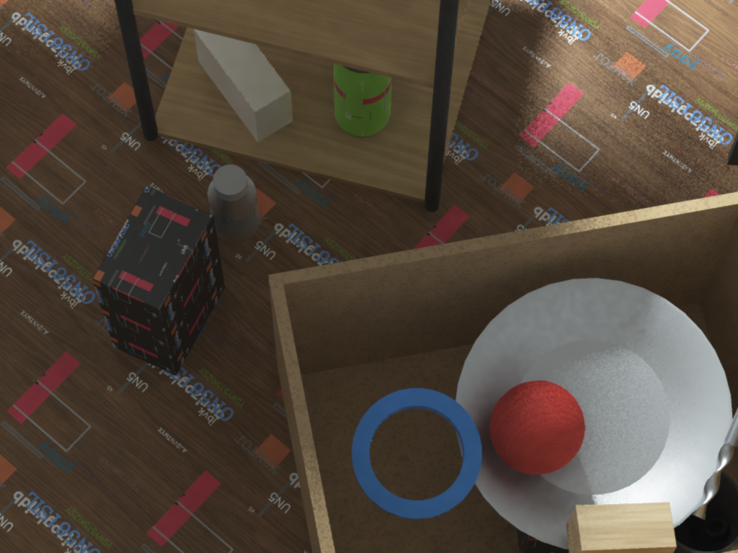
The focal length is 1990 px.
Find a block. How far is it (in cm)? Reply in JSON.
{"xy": [246, 82], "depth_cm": 182.9}
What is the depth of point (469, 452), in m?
1.59
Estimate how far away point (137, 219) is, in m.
1.68
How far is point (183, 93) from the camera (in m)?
1.90
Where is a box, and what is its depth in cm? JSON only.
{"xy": [160, 280], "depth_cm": 165.4}
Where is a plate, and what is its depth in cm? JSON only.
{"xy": [621, 394], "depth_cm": 164.2}
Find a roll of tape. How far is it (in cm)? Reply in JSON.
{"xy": [463, 433], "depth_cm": 159.3}
